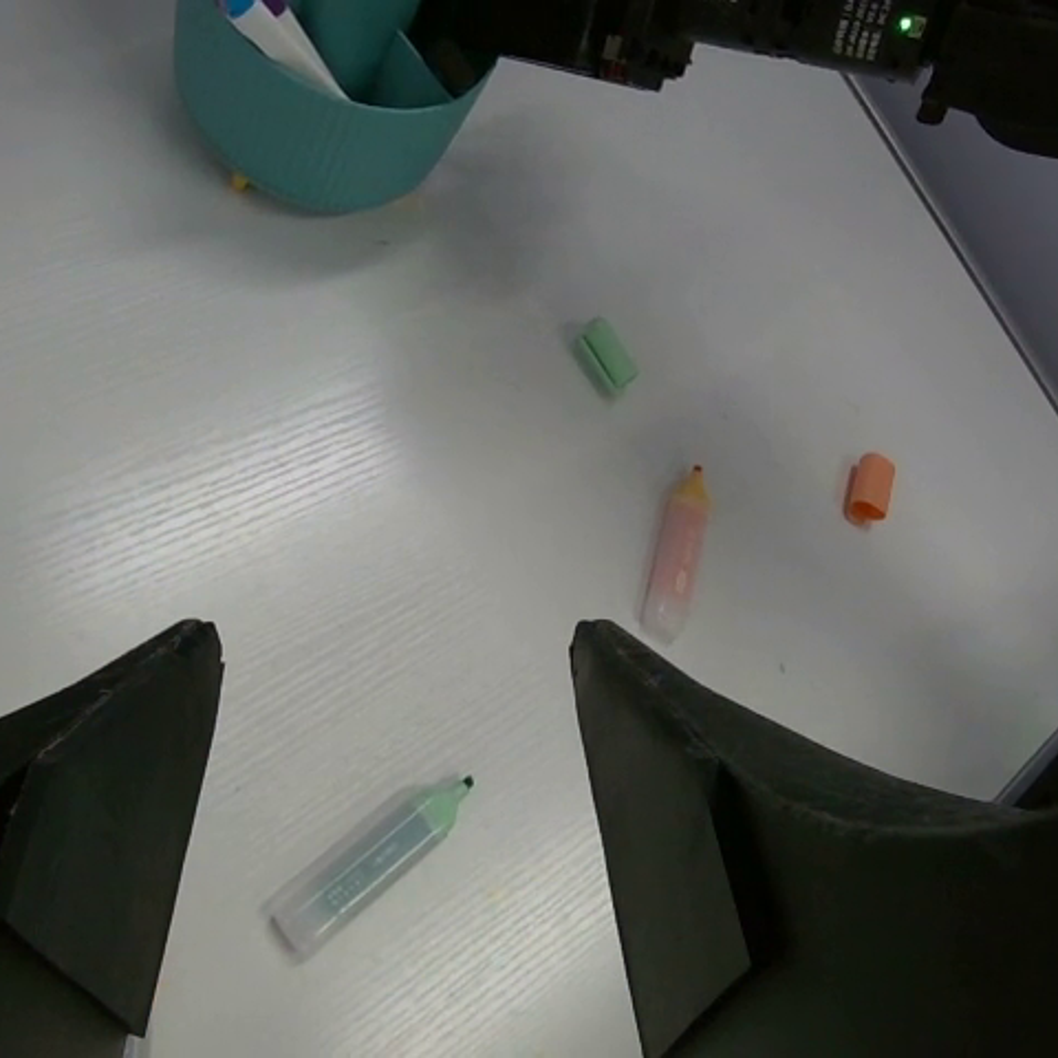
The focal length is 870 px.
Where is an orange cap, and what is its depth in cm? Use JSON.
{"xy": [869, 490], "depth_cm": 52.8}
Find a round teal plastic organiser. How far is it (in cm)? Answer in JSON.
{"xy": [320, 153], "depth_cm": 39.1}
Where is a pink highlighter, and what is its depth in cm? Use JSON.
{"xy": [688, 508], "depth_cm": 47.4}
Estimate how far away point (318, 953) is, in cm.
35.1
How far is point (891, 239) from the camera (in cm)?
63.4
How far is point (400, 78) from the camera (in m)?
0.41
